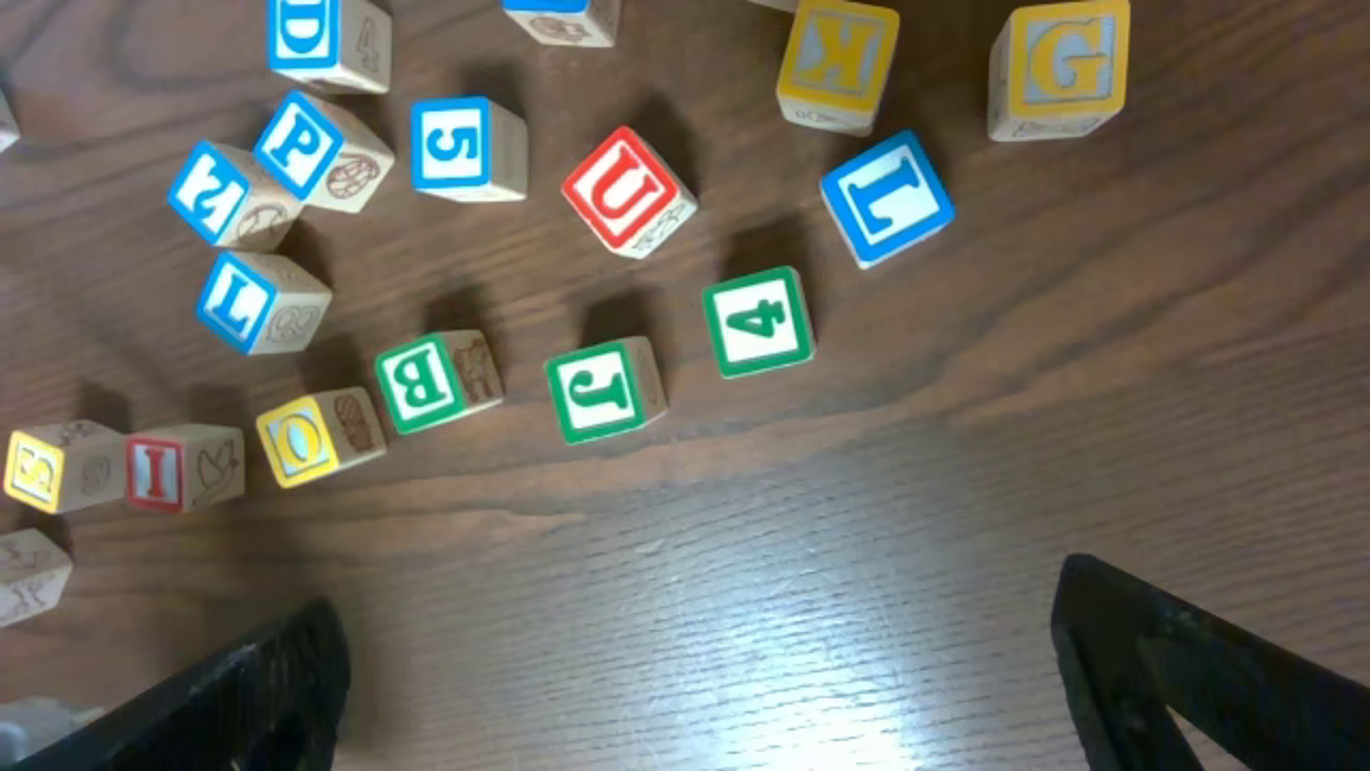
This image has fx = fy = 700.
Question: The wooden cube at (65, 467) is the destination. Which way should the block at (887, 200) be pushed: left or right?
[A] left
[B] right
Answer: A

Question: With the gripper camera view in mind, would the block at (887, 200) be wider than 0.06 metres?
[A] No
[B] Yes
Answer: A

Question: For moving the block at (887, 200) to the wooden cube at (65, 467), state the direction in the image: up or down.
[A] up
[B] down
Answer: B

